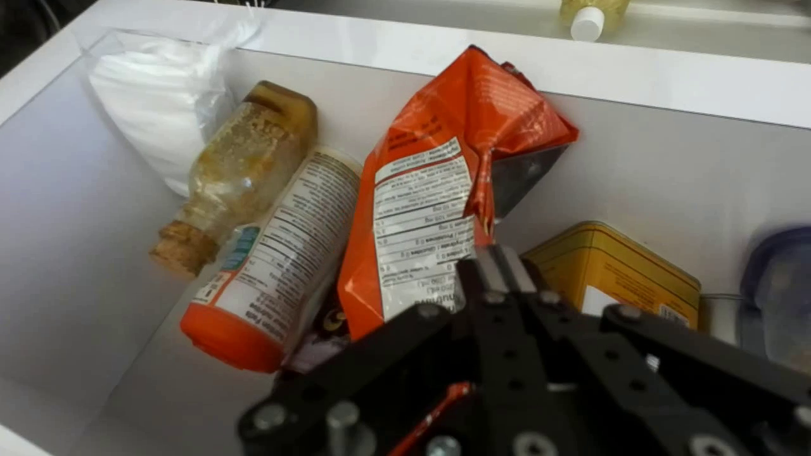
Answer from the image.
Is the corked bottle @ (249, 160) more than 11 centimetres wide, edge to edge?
Nope.
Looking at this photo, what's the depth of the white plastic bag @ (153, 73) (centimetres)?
Roughly 27.3 centimetres.
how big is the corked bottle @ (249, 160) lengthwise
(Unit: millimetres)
Roughly 124 millimetres.
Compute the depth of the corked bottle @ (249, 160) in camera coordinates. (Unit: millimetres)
Roughly 257 millimetres.
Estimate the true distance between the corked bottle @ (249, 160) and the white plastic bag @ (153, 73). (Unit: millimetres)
Roughly 83 millimetres.
